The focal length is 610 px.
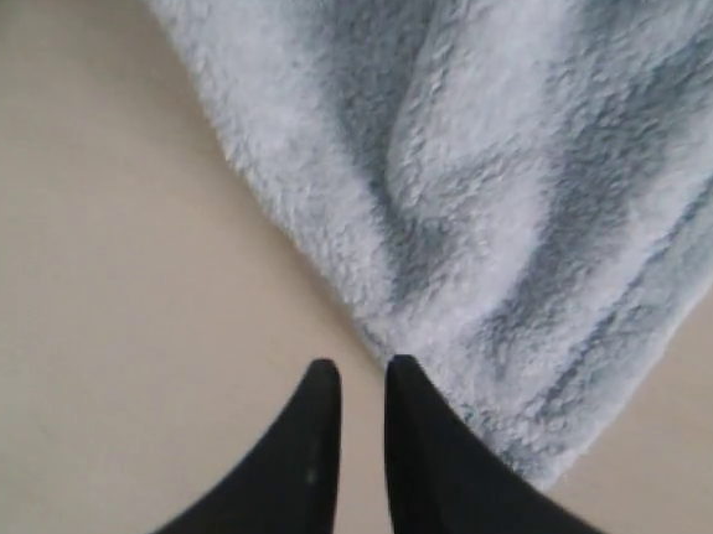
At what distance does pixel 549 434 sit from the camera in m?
0.17

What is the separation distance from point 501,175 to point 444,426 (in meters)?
0.09

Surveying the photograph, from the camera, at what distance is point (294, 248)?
0.19m

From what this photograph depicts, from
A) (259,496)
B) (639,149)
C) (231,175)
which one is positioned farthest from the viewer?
(231,175)

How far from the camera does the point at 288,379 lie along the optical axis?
0.645ft

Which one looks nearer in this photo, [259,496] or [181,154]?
[259,496]

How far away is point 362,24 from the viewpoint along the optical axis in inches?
6.46

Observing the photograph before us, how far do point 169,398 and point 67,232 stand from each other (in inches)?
2.62

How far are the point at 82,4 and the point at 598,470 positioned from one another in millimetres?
207

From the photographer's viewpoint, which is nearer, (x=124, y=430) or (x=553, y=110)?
(x=553, y=110)

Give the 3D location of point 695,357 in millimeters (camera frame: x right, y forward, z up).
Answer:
(87, 159, -23)

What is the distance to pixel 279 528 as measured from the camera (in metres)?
0.07

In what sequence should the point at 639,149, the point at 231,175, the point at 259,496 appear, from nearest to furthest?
1. the point at 259,496
2. the point at 639,149
3. the point at 231,175

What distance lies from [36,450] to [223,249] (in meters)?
0.12

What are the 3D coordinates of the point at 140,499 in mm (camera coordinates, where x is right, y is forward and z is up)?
(-77, 225, -83)

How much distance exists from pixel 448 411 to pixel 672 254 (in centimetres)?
9.3

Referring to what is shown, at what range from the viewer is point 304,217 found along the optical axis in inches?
7.05

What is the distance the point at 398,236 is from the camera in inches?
6.75

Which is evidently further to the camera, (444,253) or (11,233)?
(11,233)

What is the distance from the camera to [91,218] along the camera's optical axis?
207 millimetres

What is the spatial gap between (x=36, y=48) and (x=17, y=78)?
0.041 ft

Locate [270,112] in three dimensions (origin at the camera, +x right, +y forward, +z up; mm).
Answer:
(-25, 174, 45)

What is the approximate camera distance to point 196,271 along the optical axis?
0.653 feet
